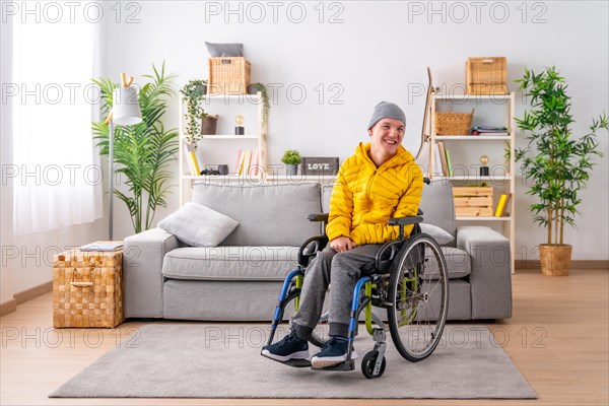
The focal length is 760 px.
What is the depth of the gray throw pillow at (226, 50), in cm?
615.2
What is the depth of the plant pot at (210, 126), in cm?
623.8
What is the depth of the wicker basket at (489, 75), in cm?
601.6
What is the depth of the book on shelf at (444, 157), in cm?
600.4
